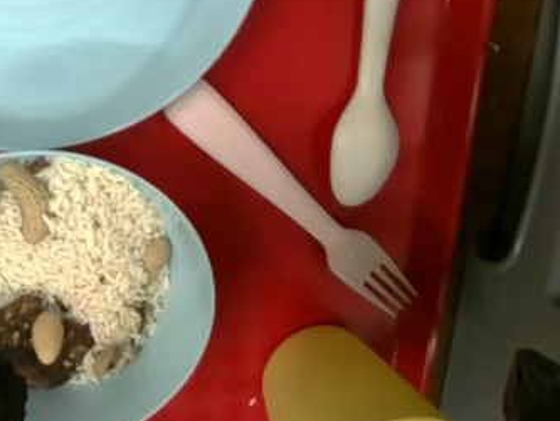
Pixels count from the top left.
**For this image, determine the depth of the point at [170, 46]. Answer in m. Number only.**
0.206

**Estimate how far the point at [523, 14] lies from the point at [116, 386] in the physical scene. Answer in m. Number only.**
0.248

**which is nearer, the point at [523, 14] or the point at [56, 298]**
point at [56, 298]

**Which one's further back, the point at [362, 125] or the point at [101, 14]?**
point at [362, 125]

